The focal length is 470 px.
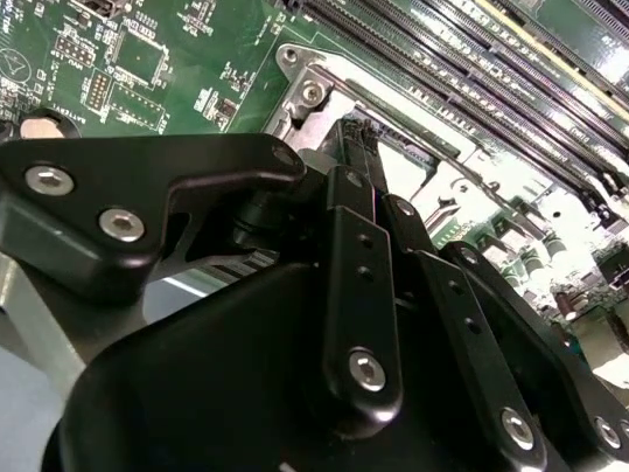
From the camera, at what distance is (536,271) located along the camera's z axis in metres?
0.202

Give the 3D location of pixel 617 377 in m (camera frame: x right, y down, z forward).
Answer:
(0.139, 0.065, 0.210)

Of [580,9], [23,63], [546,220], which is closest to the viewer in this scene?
[580,9]

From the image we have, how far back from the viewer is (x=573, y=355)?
0.353ft

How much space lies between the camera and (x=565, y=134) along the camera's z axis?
0.165 m

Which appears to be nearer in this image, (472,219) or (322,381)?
(322,381)

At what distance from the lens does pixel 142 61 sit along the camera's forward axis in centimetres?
16.4

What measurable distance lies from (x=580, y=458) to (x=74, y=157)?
109 millimetres

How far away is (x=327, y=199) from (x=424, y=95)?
74 millimetres

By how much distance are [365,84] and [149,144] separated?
9.2cm

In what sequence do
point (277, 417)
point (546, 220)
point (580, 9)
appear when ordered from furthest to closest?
point (546, 220), point (580, 9), point (277, 417)

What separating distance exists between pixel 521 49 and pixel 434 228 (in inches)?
2.93

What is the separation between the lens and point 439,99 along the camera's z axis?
164mm

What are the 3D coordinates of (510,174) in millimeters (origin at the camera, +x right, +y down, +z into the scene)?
(77, -24, 181)

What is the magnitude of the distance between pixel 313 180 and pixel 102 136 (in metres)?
0.105

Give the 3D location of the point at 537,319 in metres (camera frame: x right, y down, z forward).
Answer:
(0.056, 0.021, 0.116)

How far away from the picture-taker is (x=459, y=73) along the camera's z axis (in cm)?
15.6

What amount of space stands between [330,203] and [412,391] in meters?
0.048

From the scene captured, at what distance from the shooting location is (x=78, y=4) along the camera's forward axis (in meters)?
0.142

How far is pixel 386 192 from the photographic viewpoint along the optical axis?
0.138m

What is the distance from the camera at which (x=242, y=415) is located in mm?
62

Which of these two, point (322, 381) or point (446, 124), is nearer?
point (322, 381)

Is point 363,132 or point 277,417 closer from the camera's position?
point 277,417
